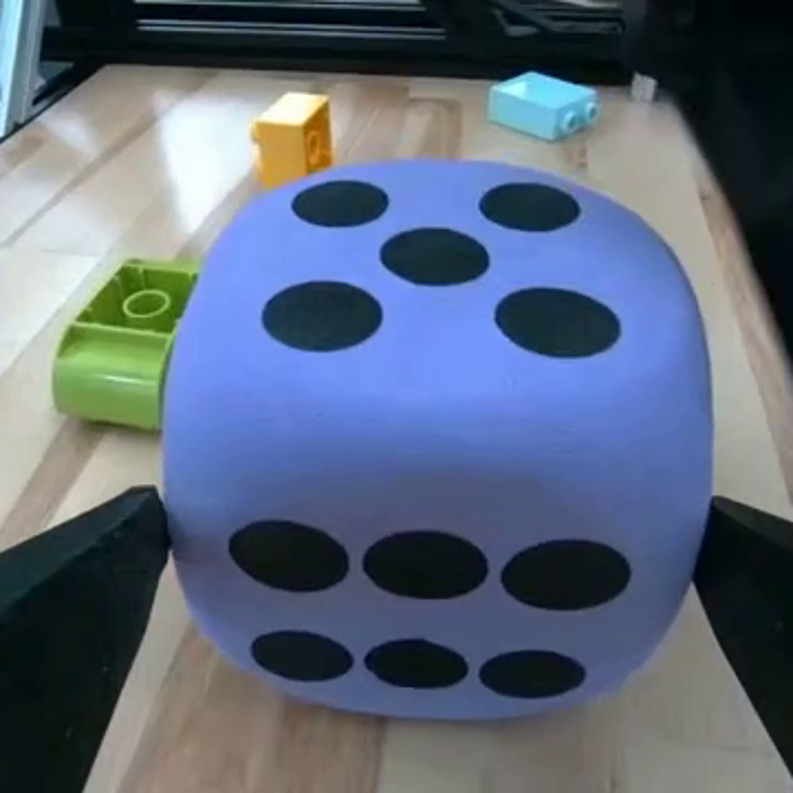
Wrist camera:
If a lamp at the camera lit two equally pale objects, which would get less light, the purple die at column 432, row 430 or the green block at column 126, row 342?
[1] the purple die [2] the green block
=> 2
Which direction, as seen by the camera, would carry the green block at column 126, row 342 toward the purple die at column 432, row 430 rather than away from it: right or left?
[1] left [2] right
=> 2
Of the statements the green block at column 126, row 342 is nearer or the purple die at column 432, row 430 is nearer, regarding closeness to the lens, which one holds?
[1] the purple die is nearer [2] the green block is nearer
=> 1
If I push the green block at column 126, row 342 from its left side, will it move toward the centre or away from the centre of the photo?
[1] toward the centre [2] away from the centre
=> 1
